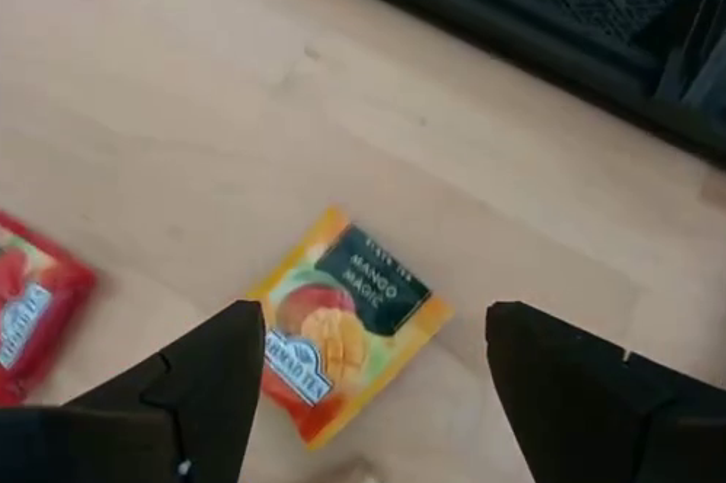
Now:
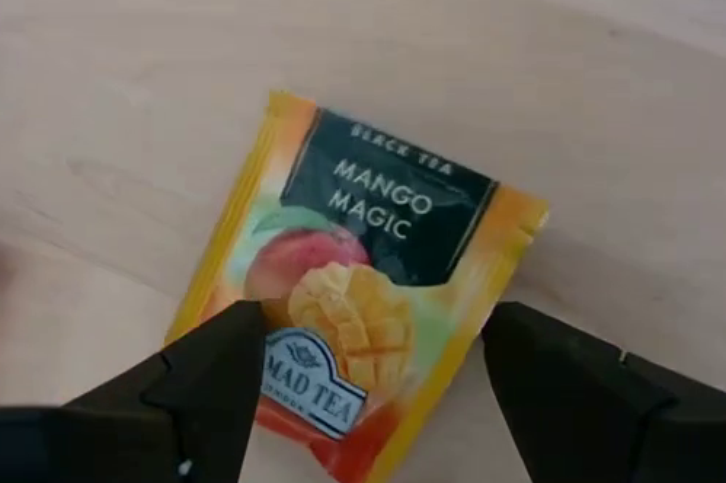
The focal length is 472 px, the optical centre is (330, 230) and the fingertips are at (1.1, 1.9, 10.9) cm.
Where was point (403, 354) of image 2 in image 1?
[358, 368]
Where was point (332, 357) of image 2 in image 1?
[320, 359]
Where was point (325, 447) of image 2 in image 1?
[300, 409]
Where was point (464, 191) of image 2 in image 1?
[414, 292]
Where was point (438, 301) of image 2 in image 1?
[385, 345]
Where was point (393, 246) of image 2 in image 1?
[370, 309]
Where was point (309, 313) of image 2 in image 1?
[313, 331]
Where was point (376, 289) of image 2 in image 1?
[354, 328]
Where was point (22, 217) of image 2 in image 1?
[126, 255]
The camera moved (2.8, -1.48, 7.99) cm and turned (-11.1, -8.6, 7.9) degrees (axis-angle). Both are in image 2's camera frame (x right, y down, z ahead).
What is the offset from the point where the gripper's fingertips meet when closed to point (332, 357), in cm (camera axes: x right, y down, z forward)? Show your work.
Same point in image 1: (320, 359)
Lens distortion: small
With the camera's turn undone = (320, 359) rotated by (11.1, 8.6, -7.9) degrees = (402, 261)
Shift in y = 261 - 357 = -96 px
Pixels from centre = 261 - 230 = 31 px
Depth = (focal length * move down - pixels from centre * move ahead) / shift = (472 * (-1.48) - 31 * 7.99) / (-96) = (-698.56 - 247.69) / (-96) = -946.25 / (-96) = 9.9 cm
Right of the camera = (x - centre x) * depth / focal length = (332 - 330) * 9.9 / 472 = 0.0 cm
Down from the camera = (y - centre y) * depth / focal length = (357 - 230) * 9.9 / 472 = 2.7 cm
Offset = (right, down, depth) - fingertips = (0.0, 2.7, 9.9) - (1.1, 1.9, 10.9) = (-1.1, 0.8, -1.0) cm
If I closed now, would that point be between the fingertips? yes
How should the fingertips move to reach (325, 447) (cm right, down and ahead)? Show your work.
Same point in image 1: (300, 409)
Lens distortion: small
With the camera's turn undone = (300, 409) rotated by (11.1, 8.6, -7.9) degrees = (388, 309)
Shift in y = 309 - 447 = -138 px
Pixels from centre = 309 - 230 = 79 px
Depth = (focal length * move down - pixels from centre * move ahead) / shift = (472 * (-1.48) - 79 * 7.99) / (-138) = (-698.56 - 631.21) / (-138) = -1329.77 / (-138) = 9.6 cm
Right of the camera = (x - centre x) * depth / focal length = (325 - 330) * 9.6 / 472 = -0.1 cm
Down from the camera = (y - centre y) * depth / focal length = (447 - 230) * 9.6 / 472 = 4.4 cm
Offset = (right, down, depth) - fingertips = (-0.1, 4.4, 9.6) - (1.1, 1.9, 10.9) = (-1.2, 2.5, -1.3) cm
If I closed now, would that point be between the fingertips? no
